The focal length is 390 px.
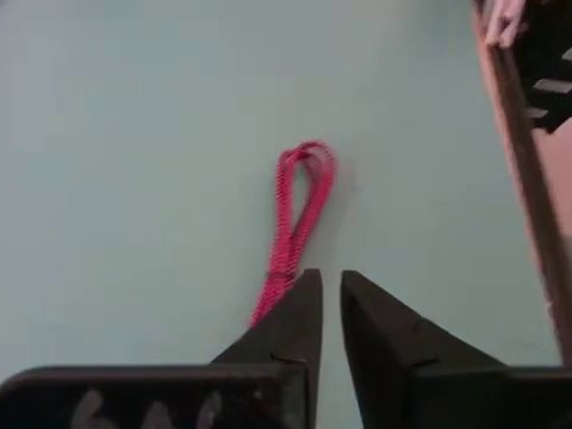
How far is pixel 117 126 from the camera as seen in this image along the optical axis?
224mm

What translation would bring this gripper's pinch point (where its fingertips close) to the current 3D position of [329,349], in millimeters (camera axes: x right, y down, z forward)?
(7, 44, 73)

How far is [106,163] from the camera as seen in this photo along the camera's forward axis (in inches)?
8.35

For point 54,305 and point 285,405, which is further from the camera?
point 54,305

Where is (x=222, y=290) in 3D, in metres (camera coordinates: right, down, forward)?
(-0.031, 0.037, 0.189)

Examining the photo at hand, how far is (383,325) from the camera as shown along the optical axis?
0.07m

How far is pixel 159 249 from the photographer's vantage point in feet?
0.64

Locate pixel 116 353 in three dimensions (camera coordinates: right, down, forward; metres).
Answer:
(-0.074, 0.060, 0.169)

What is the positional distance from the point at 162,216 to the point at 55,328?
0.07 metres

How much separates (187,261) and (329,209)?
8.2 cm

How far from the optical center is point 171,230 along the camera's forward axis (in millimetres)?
199

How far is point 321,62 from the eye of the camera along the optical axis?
10.86 inches

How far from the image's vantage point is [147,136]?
224mm

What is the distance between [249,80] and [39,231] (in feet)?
0.50

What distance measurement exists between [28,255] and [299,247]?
130mm

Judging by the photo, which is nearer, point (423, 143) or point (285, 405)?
point (285, 405)

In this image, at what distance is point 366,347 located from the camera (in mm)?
78

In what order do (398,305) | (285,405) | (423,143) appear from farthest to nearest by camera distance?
(423,143), (398,305), (285,405)

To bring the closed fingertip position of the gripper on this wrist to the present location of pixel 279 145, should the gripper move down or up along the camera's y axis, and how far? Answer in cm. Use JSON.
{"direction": "up", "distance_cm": 6.1}

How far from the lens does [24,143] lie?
0.690 ft

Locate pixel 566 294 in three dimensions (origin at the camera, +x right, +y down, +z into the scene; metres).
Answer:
(0.161, 0.046, 0.214)

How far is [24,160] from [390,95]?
228mm

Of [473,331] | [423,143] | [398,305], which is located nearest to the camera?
[398,305]

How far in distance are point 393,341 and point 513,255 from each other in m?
0.20

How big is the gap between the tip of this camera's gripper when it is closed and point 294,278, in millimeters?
89

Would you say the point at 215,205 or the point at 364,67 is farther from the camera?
the point at 364,67

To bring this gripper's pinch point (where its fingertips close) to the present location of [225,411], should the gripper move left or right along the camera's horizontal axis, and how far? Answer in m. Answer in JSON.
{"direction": "left", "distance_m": 0.019}
